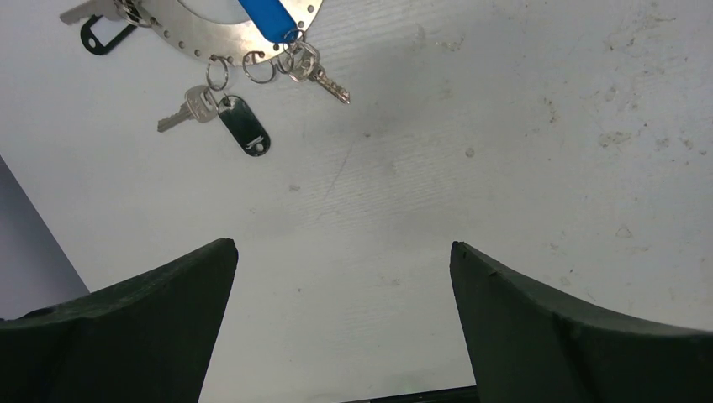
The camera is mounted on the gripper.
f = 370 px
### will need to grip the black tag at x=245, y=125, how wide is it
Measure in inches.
About 1 inch, judging by the image.

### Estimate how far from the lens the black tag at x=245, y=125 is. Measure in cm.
That's 27 centimetres.

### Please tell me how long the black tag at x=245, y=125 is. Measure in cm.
Roughly 5 centimetres.

